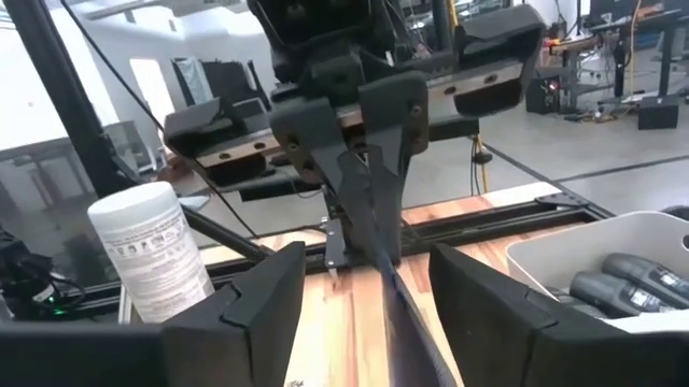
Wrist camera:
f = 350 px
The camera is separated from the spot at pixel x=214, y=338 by 1.9 in.
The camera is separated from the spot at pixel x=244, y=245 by 22.6 in.
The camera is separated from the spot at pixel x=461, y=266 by 3.4 in.
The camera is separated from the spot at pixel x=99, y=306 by 24.0 in.
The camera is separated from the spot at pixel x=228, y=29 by 185.2 in.
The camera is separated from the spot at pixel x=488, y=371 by 2.9 in.
